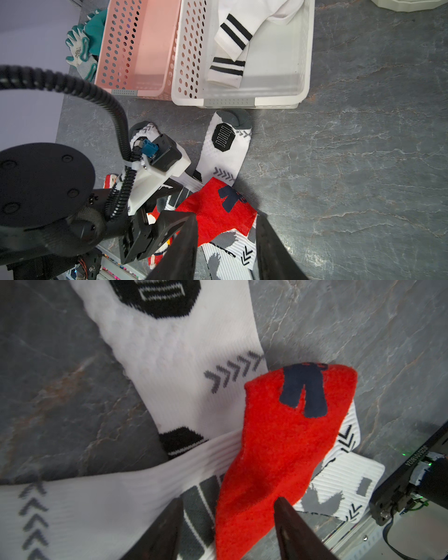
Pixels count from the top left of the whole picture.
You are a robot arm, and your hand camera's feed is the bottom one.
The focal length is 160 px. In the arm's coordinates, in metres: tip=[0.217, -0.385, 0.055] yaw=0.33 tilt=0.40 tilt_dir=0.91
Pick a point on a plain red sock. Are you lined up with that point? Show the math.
Plain red sock: pixel (279, 449)
Going straight down, the gripper lands at: (225, 505)
Offset right in the image ≈ 0.033 m
Offset up in the image ≈ 0.031 m
Image right, in the arm's axes = (cos(yaw), sin(yaw)) = (cos(0.33), sin(0.33)) = (0.946, 0.324)
Image up, in the arm's axes = (-sin(yaw), cos(yaw)) = (-0.324, 0.946)
Move = offset right * image right + offset up * image up = 0.033 * (0.946, 0.324) + 0.031 * (-0.324, 0.946) = (0.021, 0.040) m
New position = tip + move = (0.217, -0.385) + (0.021, 0.040) = (0.238, -0.345) m
Length of the move = sqrt(0.021^2 + 0.040^2) = 0.045 m
Lined up (within 0.02 m)? 0.045 >= 0.02, so no
